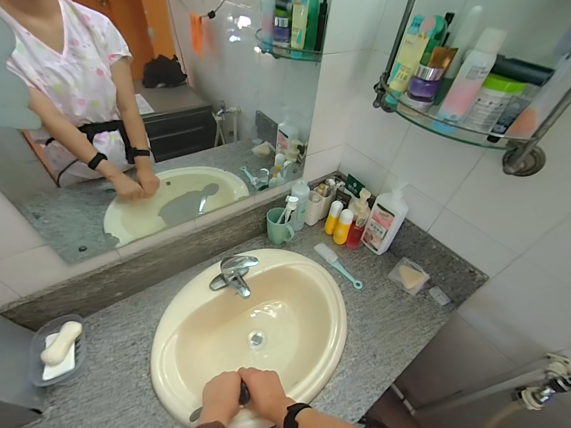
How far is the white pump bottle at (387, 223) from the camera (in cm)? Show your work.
Endpoints: (404, 181), (370, 249)
Physical size ≈ 25.5 cm
Size in pixels = √((404 − 370)² + (249 − 181)²) = 76 px
Focal length ≈ 260 px
Depth = focal length × physical size ÷ size in pixels = 260 × 25.5 ÷ 76 = 87.2 cm
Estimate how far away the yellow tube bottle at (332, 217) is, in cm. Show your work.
Endpoints: (339, 200), (326, 234)
Physical size ≈ 13.0 cm
Size in pixels = √((339 − 326)² + (234 − 200)²) = 36 px
Depth = focal length × physical size ÷ size in pixels = 260 × 13.0 ÷ 36 = 93.9 cm
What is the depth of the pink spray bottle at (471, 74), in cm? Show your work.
Endpoints: (497, 29), (447, 120)
Physical size ≈ 18.7 cm
Size in pixels = √((497 − 447)² + (120 − 29)²) = 104 px
Depth = focal length × physical size ÷ size in pixels = 260 × 18.7 ÷ 104 = 46.8 cm
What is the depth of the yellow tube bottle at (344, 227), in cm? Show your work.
Endpoints: (348, 209), (337, 244)
Physical size ≈ 13.2 cm
Size in pixels = √((348 − 337)² + (244 − 209)²) = 37 px
Depth = focal length × physical size ÷ size in pixels = 260 × 13.2 ÷ 37 = 92.8 cm
